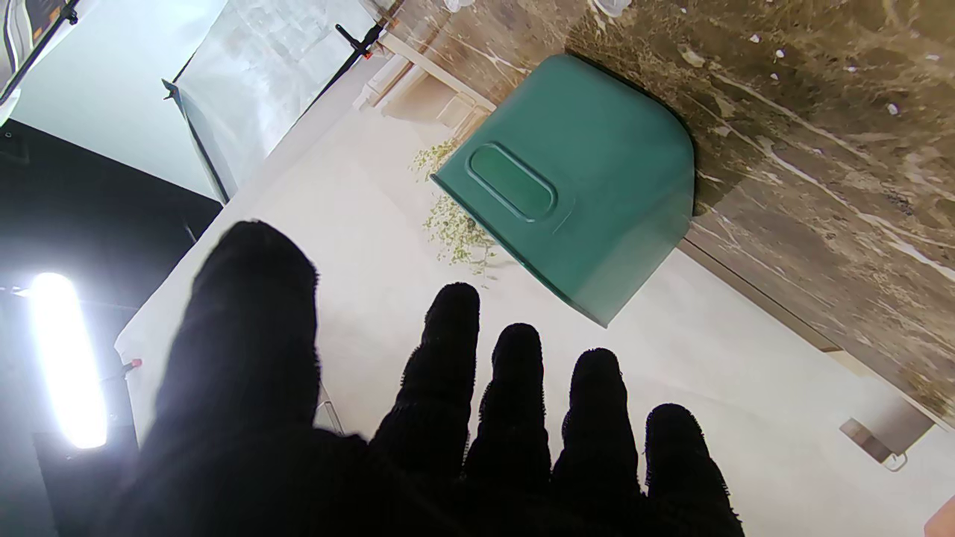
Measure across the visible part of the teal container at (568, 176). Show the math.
Real size ≈ 14.3 cm
Opposite edges: (514, 256), (656, 103)
Size in pixels = sqrt((656 - 514)^2 + (256 - 103)^2) = 209 px
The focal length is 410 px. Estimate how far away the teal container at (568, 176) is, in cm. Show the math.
Depth = focal length * real size / size in pixels = 410 * 14.3 / 209 = 28.1 cm
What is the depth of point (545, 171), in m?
0.28
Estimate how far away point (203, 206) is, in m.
3.29
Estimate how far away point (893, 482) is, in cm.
42.0
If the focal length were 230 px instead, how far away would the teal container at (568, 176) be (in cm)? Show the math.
Depth = focal length * real size / size in pixels = 230 * 14.3 / 209 = 15.7 cm
